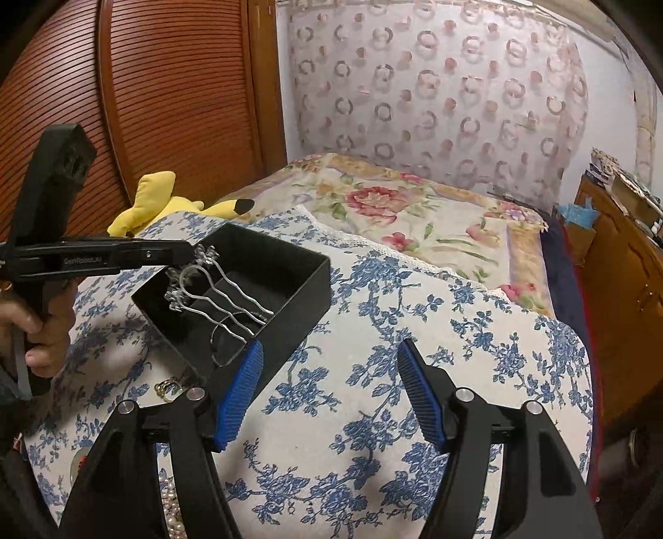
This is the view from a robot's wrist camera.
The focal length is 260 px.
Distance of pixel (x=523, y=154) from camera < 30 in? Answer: No.
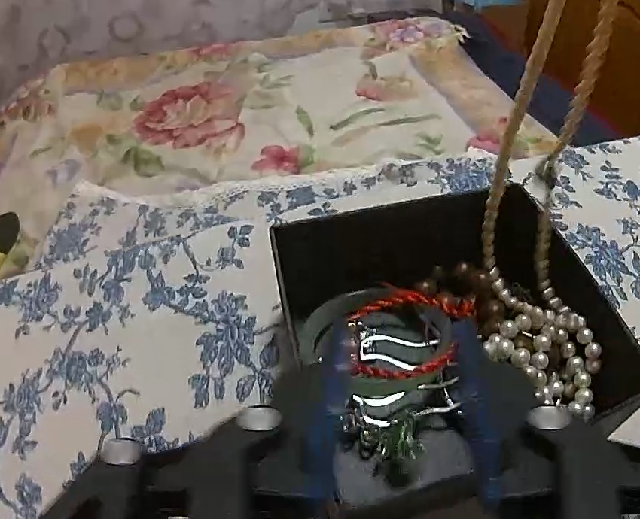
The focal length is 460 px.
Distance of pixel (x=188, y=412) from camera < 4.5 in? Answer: No.
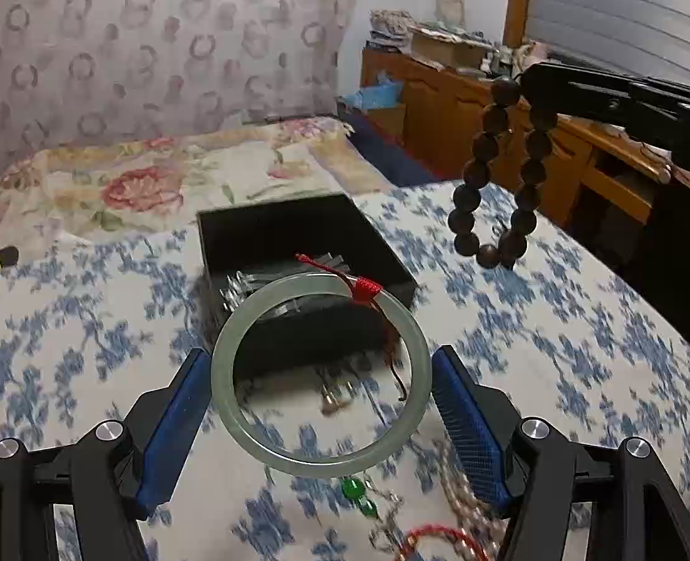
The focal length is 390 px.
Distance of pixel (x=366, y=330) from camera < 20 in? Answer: Yes.
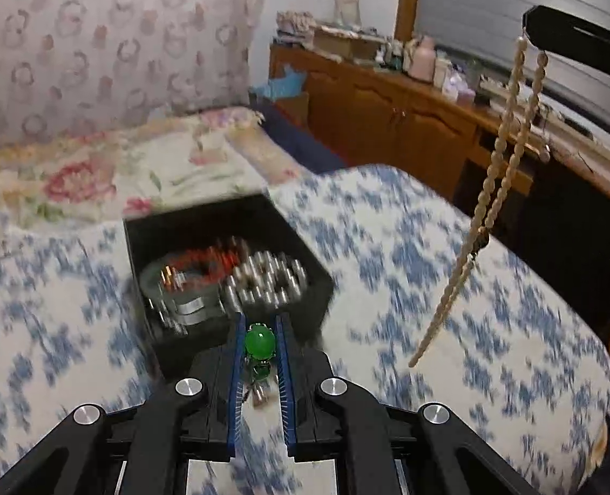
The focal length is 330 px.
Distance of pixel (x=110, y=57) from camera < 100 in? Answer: Yes.
